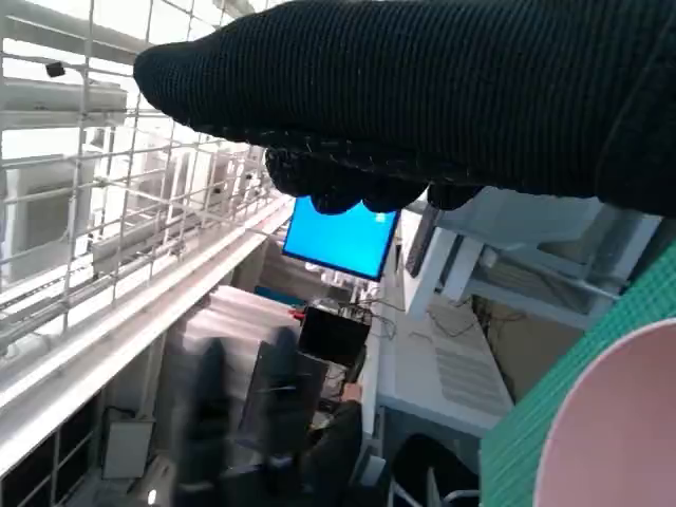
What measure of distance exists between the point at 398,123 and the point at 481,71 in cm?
1.3

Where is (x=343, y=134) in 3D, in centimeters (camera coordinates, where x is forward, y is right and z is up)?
(6.9, 0.1, 1.9)

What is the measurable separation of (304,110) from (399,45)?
0.02 metres

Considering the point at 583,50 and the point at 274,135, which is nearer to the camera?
the point at 583,50

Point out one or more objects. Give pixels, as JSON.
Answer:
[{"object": "bright monitor", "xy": [344, 237]}]

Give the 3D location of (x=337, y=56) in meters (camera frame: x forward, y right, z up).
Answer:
(0.065, 0.000, 0.030)

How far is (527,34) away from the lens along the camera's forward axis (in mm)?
57

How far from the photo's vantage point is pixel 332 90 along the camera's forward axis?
6.6cm

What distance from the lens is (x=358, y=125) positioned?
6.8 cm

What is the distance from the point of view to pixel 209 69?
0.07 metres

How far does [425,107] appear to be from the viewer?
6.3 cm

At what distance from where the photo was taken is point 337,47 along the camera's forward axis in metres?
0.07

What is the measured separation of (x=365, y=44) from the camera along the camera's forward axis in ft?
0.21

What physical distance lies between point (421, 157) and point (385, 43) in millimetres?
18

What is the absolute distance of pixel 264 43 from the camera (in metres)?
0.07

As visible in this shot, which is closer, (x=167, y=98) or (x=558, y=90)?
(x=558, y=90)

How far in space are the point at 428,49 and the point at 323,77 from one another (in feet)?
0.05
